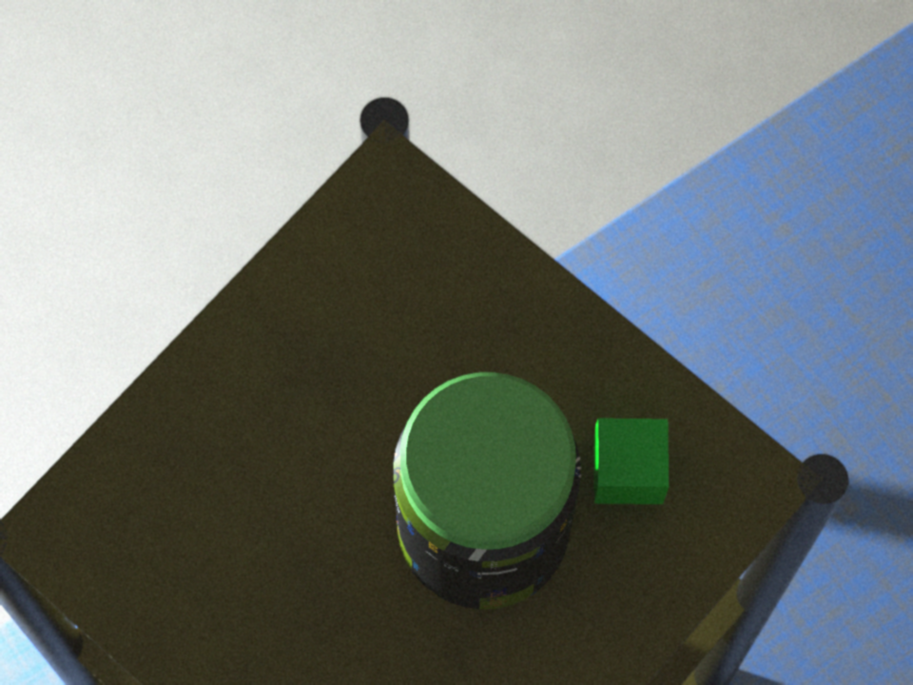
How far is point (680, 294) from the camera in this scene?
1.442 m

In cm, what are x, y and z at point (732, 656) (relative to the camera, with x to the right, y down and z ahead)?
(14.0, 15.9, 126.0)

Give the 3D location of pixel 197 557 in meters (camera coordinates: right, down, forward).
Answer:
(-0.099, 0.083, 0.955)

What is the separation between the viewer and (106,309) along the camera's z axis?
2.106 m

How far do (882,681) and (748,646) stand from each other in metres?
0.164

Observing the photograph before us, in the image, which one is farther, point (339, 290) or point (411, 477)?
point (339, 290)

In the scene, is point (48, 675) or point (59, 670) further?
point (48, 675)

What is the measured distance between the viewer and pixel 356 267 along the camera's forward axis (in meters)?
0.992

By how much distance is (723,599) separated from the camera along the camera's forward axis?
3.819ft

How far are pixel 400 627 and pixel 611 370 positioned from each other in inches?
5.16

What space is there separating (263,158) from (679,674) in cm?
107.8

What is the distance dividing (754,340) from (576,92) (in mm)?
770

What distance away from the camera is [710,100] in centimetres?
216.8

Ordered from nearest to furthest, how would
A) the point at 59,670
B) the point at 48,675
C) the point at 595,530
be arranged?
the point at 595,530, the point at 59,670, the point at 48,675

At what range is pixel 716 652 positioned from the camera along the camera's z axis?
126.9 centimetres

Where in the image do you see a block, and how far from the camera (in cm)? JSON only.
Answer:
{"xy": [631, 460], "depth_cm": 94.0}

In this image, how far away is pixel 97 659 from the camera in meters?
1.154

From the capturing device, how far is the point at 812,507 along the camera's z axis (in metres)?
0.970
